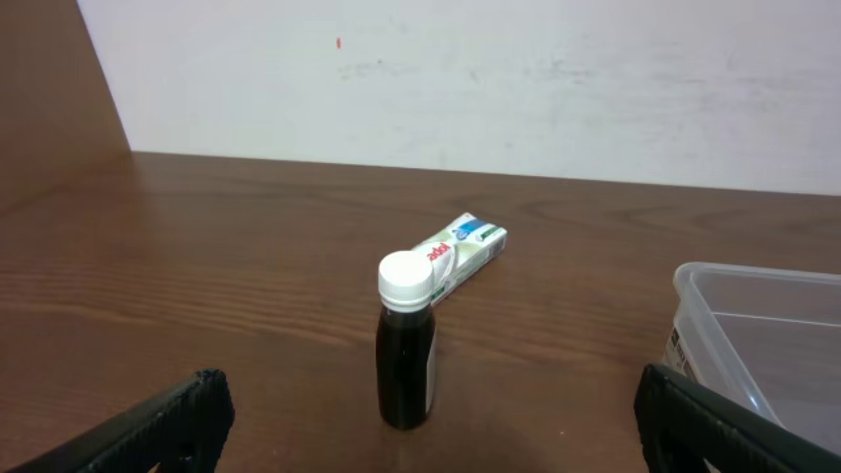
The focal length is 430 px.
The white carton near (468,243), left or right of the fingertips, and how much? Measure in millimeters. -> Right: 43 millimeters.
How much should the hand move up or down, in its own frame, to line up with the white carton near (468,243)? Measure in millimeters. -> Down: 112 millimeters.
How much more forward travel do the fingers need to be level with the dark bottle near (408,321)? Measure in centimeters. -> 11.9 centimeters.
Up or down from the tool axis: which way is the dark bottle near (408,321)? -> Down.
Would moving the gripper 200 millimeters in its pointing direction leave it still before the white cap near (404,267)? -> No.
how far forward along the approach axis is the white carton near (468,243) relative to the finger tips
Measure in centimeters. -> 29.2 centimeters.
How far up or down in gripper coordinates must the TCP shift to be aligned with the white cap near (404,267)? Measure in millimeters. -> Down: 44 millimeters.
